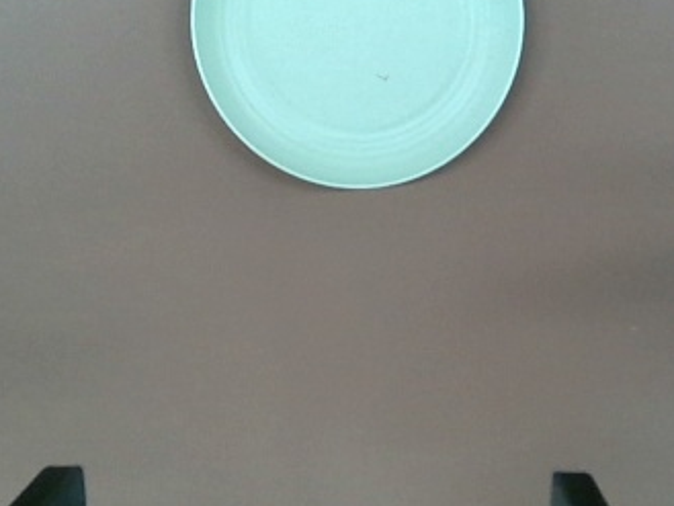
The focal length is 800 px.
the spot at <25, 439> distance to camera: 65.8 centimeters
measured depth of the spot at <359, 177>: 56.4 centimeters
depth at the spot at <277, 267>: 60.6 centimeters
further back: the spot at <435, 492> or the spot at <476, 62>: the spot at <435, 492>
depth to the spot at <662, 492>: 64.9 centimeters
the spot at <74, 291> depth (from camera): 61.9 centimeters
